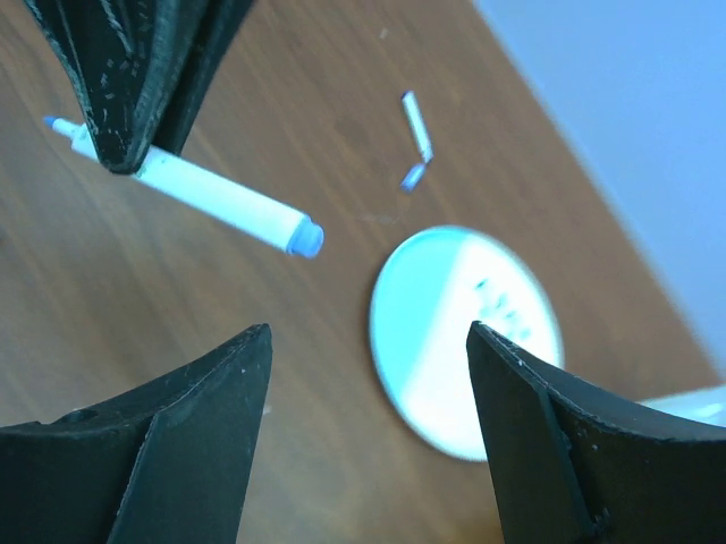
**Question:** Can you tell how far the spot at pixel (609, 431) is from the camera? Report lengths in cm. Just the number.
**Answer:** 6

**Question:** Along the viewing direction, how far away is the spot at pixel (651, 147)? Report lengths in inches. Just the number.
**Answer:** 22

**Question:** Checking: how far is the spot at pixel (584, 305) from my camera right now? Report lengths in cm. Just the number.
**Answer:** 51

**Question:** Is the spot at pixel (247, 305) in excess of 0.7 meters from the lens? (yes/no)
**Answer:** No

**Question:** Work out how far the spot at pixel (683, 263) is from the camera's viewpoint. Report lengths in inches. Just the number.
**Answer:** 23

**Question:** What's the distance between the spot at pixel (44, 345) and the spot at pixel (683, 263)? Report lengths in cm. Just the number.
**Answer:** 69

